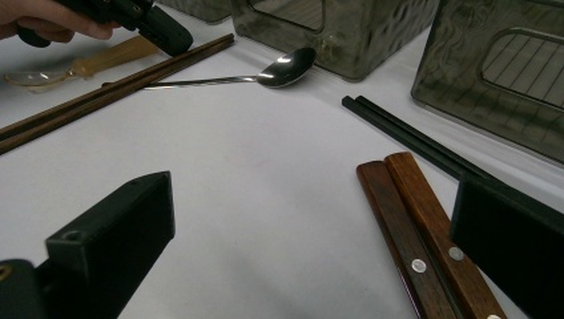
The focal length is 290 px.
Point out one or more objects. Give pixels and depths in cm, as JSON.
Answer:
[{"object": "wooden handles", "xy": [419, 226], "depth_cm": 13.6}]

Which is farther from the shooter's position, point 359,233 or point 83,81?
point 83,81

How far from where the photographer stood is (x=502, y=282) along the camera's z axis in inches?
2.84

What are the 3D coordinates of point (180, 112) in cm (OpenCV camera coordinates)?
(-7.7, -3.6, 21.8)

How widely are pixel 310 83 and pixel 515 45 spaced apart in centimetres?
12.6

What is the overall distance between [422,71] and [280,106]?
0.10 meters

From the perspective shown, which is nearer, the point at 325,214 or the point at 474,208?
the point at 474,208

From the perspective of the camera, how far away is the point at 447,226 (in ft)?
0.43

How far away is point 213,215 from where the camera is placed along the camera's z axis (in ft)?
0.52

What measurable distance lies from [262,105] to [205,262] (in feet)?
0.39

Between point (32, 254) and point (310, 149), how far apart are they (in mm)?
162

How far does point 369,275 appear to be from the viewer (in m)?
0.13

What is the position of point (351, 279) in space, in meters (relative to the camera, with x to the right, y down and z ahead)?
(0.031, 0.054, 0.129)

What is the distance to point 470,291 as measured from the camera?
0.12m

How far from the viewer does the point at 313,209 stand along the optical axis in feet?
0.51

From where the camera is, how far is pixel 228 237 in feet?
0.49

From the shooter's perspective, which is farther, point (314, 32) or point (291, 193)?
point (314, 32)

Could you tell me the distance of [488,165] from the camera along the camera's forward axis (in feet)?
0.54
